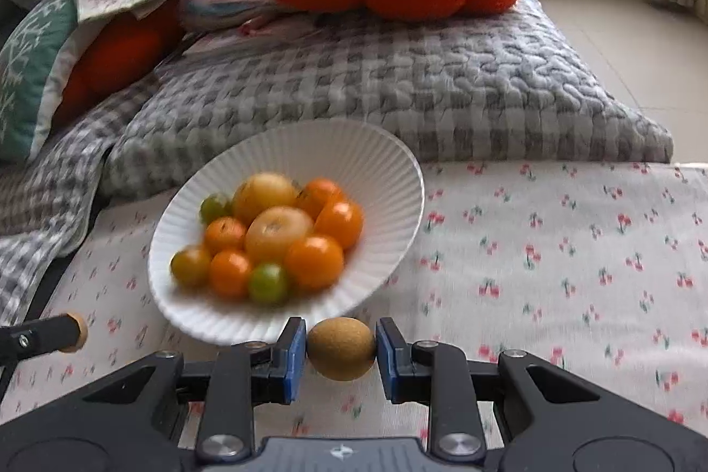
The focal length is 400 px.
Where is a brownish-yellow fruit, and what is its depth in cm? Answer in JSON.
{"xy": [340, 348], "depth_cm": 12.8}
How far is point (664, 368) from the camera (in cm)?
17.6
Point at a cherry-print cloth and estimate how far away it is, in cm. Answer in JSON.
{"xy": [586, 272], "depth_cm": 23.7}
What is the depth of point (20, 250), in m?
0.348
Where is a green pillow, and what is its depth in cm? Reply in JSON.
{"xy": [20, 74], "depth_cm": 39.1}
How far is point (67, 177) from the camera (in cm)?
39.9
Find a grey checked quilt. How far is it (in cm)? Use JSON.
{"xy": [397, 83], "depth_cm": 33.1}
